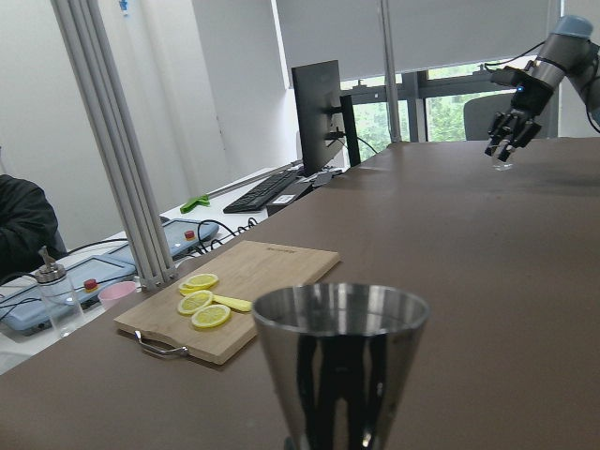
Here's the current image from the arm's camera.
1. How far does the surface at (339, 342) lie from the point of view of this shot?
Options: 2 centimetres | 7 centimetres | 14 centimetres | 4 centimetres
14 centimetres
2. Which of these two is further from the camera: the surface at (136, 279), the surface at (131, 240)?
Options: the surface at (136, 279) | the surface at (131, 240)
the surface at (136, 279)
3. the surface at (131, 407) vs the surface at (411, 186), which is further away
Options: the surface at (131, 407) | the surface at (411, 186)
the surface at (411, 186)
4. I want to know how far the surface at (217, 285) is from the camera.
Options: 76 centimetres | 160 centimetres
76 centimetres
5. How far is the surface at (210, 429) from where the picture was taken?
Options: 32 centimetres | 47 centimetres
47 centimetres
